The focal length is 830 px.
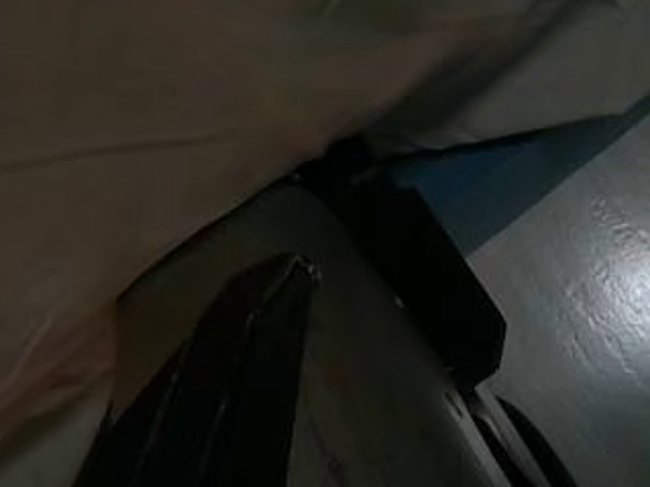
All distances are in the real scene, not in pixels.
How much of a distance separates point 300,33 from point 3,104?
51 mm

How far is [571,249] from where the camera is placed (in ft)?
1.795

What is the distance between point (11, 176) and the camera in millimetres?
138

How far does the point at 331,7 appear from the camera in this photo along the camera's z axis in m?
0.145

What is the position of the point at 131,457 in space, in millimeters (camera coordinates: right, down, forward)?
(-17, 19, 80)

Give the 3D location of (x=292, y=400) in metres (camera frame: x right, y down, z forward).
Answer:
(-0.004, 0.019, 0.106)

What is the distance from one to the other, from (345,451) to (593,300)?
42.6 centimetres

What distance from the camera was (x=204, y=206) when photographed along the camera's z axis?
0.614 ft

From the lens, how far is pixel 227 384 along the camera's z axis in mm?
85

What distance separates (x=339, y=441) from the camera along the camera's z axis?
15.5 centimetres

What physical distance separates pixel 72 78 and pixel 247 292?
0.154ft

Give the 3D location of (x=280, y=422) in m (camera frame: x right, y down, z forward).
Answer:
(-0.005, 0.020, 0.100)

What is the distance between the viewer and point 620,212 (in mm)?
539

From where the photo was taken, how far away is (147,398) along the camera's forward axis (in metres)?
0.087

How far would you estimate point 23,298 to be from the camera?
17.5cm
